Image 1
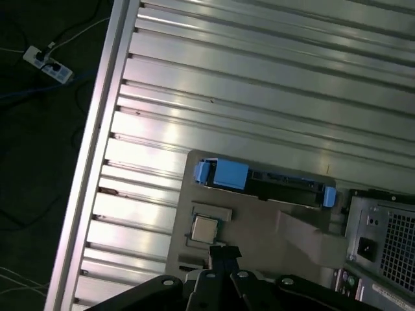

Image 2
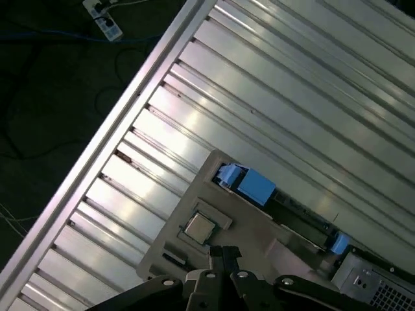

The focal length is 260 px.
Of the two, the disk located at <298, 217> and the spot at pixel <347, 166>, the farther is the spot at pixel <347, 166>.
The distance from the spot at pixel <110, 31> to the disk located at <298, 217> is 50.2 inches.
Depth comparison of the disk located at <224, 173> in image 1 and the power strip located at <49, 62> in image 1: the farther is the power strip.
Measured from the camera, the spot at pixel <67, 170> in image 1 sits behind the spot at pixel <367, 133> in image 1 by 31.5 inches.
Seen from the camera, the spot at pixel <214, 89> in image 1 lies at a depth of 14.8 inches.
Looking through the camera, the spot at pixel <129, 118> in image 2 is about 14.6 inches away.
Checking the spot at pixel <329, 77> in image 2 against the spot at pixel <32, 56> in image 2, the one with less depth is the spot at pixel <329, 77> in image 2.
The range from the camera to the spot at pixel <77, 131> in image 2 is 46.7 inches.
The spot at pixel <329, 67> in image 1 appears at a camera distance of 15.0 inches.
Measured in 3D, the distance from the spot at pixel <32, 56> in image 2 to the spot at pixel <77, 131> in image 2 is 16.4 inches.
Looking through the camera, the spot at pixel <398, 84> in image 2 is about 15.1 inches away.
